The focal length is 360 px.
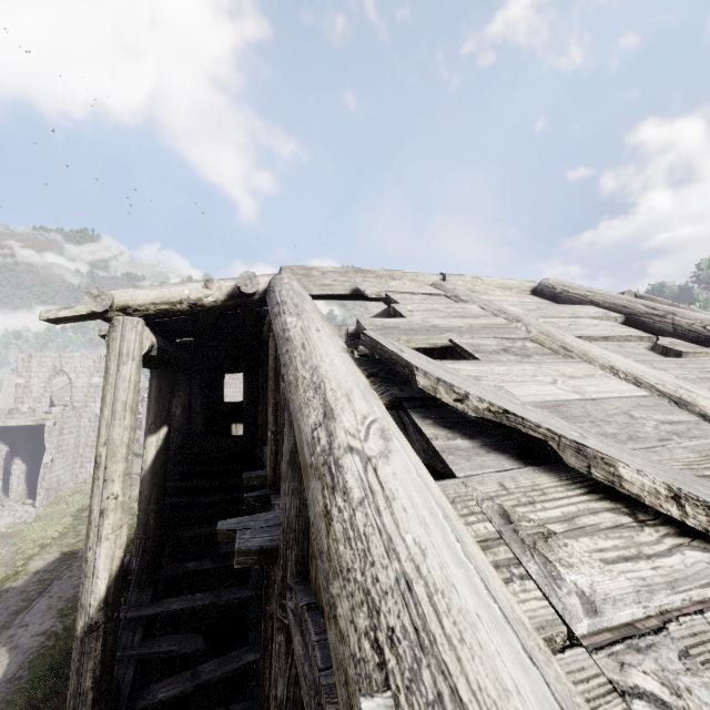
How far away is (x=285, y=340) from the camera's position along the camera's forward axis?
3.09 m

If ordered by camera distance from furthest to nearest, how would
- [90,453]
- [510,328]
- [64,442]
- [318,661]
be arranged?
[90,453]
[64,442]
[510,328]
[318,661]

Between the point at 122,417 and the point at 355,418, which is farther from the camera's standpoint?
the point at 122,417

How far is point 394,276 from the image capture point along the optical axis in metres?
5.61

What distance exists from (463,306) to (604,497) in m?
3.36

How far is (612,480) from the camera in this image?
1.42 metres

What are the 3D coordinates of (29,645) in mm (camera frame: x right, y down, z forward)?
(-11379, 10138, 12406)

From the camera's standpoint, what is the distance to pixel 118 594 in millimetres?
4363

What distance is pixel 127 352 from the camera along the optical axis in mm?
4645

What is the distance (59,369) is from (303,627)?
37.0m

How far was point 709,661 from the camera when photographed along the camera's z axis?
92 cm

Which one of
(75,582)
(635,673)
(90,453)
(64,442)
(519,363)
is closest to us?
(635,673)

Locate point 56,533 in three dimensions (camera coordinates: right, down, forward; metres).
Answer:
(-17.40, 10.36, 20.66)

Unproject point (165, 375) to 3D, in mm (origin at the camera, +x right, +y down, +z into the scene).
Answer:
(-3619, 393, 6793)

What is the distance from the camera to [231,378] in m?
34.1

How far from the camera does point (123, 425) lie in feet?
14.9

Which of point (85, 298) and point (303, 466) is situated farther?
point (85, 298)

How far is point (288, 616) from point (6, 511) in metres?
30.7

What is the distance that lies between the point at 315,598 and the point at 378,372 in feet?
4.66

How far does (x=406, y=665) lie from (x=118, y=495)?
4852mm

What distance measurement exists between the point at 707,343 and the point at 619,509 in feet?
13.0

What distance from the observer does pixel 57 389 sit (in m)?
38.9
